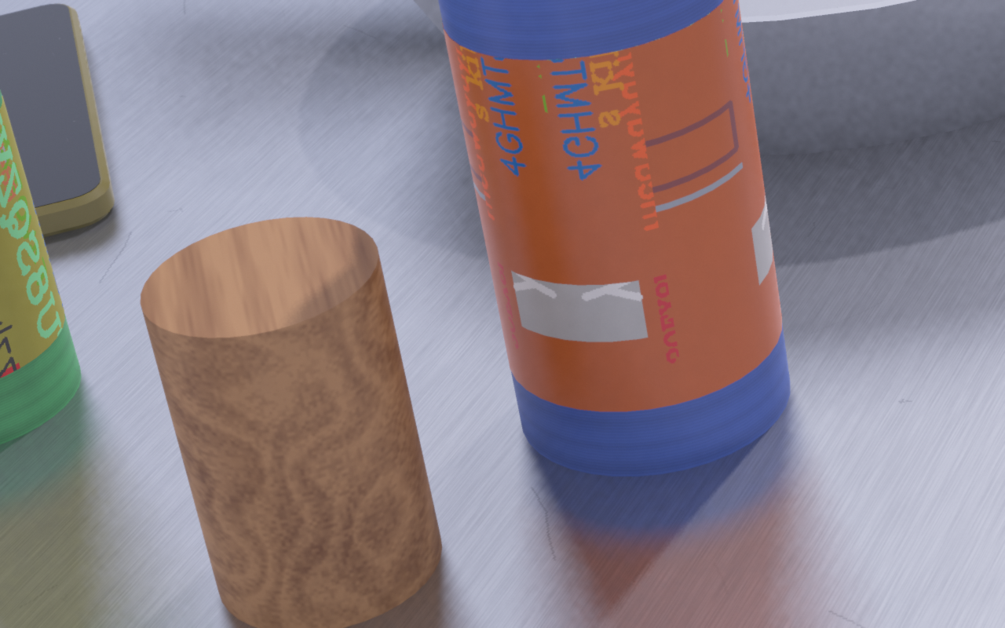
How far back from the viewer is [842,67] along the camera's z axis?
593 millimetres

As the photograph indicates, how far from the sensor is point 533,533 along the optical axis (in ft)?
1.646

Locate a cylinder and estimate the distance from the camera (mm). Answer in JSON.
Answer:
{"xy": [294, 421], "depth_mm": 464}

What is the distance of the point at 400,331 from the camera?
579mm

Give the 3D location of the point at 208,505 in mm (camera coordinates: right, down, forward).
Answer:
(-53, 35, 481)

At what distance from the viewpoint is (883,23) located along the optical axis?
58.0 cm

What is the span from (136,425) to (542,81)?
14.0 cm

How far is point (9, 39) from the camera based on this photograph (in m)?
0.749

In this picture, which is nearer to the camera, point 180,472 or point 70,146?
point 180,472

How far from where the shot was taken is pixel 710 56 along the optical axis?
47.9cm

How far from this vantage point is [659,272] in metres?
0.491

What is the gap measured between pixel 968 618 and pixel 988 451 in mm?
52

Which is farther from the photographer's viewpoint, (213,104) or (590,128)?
(213,104)

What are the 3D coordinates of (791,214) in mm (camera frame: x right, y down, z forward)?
(65, -22, 596)

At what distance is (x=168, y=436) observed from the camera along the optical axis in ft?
1.826

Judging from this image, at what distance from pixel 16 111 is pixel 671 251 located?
0.270 m

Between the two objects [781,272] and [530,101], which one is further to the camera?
[781,272]

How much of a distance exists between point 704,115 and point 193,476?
0.114 m
